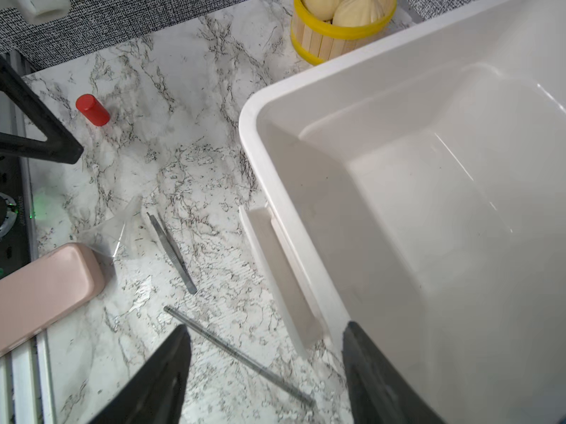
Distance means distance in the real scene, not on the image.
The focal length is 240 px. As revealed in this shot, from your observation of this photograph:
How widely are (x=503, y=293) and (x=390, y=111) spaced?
0.826ft

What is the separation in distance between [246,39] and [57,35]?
0.36 m

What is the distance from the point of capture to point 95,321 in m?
0.28

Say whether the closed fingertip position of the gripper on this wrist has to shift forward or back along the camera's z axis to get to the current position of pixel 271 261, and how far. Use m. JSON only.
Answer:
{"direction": "forward", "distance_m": 0.060}

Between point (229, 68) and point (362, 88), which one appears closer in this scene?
point (362, 88)

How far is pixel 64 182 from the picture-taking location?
32.3cm

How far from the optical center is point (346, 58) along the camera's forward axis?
0.628ft

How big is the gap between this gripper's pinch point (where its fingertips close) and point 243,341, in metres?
0.21

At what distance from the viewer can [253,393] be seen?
10.64 inches

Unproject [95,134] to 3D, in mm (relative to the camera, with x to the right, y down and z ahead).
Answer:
(-299, -116, 348)

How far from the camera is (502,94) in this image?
0.954 feet

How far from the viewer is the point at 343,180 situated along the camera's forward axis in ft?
1.14

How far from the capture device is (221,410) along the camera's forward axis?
0.863 ft

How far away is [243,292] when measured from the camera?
0.30m

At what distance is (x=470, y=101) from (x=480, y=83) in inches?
0.82

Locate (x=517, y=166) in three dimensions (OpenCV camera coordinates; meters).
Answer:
(0.276, -0.051, 0.307)

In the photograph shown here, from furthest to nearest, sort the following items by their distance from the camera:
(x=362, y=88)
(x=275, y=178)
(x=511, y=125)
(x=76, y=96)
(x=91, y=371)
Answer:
(x=76, y=96) > (x=511, y=125) > (x=91, y=371) > (x=362, y=88) > (x=275, y=178)

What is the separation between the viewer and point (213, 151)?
13.88 inches

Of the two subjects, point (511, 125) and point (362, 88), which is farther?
point (511, 125)

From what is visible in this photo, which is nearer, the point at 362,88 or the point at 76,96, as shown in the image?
the point at 362,88

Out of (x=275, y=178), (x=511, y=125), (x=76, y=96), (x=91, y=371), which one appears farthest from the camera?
(x=76, y=96)

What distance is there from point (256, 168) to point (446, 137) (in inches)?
13.15

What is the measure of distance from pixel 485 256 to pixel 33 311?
21.56 inches

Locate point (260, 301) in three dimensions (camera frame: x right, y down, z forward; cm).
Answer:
(-3.0, 10.4, 29.8)

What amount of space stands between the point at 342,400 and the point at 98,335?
29.2cm

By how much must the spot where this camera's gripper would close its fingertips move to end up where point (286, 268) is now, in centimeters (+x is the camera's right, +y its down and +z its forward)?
(1.1, -1.2, 6.7)

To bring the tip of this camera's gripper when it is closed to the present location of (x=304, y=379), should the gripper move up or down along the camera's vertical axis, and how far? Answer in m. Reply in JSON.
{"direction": "down", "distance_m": 0.130}
